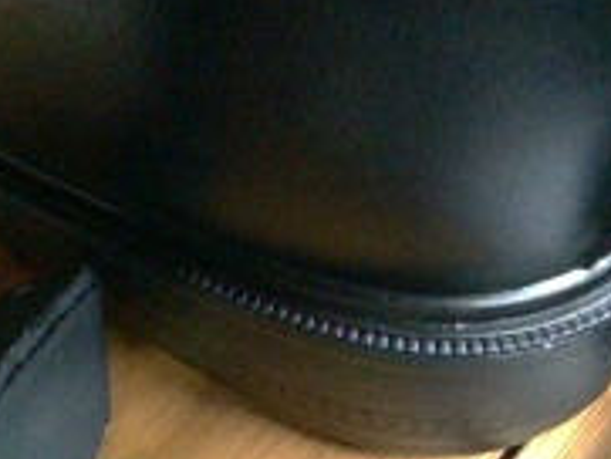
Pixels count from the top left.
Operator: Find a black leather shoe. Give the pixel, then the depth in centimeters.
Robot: column 366, row 106, 6.7cm
